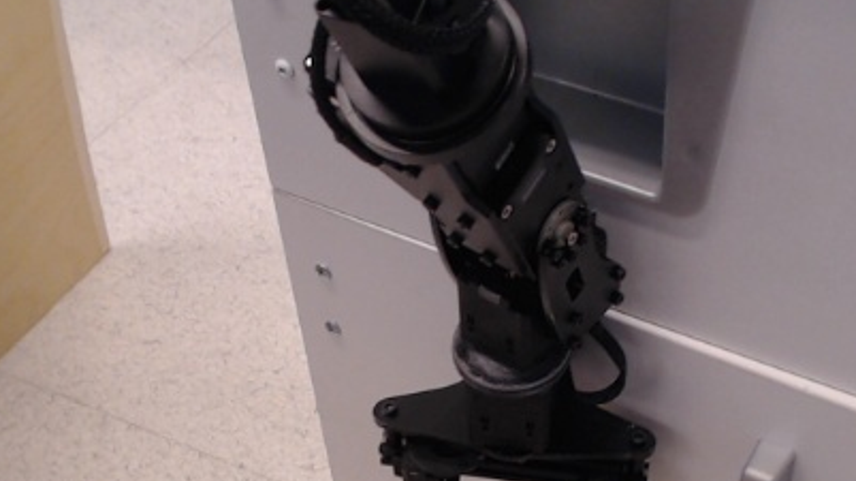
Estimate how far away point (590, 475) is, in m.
0.48
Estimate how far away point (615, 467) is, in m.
0.48
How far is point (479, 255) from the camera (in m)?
0.39
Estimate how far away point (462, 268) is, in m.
0.42
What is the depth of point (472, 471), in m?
0.49
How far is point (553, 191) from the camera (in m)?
0.37
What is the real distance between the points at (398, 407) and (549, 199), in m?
0.14
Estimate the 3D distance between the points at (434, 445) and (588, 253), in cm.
12.3
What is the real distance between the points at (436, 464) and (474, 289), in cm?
9.7
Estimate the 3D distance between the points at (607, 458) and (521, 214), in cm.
13.7
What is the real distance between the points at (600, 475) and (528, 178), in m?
0.16
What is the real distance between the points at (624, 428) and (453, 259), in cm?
10.1
